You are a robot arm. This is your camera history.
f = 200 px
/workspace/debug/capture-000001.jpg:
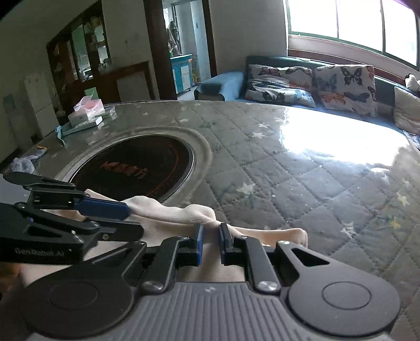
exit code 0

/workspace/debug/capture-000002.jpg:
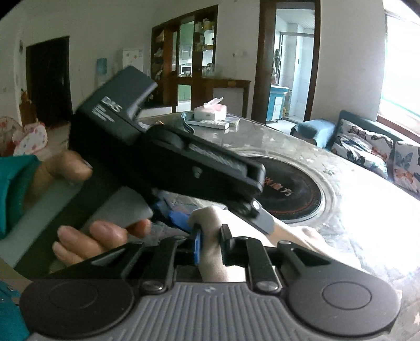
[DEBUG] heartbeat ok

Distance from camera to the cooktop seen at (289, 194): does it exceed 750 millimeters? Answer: no
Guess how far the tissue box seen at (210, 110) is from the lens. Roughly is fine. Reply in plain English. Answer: Roughly 673 millimeters.
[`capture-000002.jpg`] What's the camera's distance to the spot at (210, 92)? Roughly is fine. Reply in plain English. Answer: 2772 millimeters or so.
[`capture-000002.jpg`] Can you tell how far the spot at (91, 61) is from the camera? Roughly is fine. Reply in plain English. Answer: Approximately 3142 millimeters.
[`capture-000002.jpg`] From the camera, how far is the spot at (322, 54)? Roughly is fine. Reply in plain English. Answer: Roughly 1551 millimeters.
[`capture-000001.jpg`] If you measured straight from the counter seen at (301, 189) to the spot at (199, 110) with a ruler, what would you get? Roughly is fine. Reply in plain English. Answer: I'd say 347 millimeters.
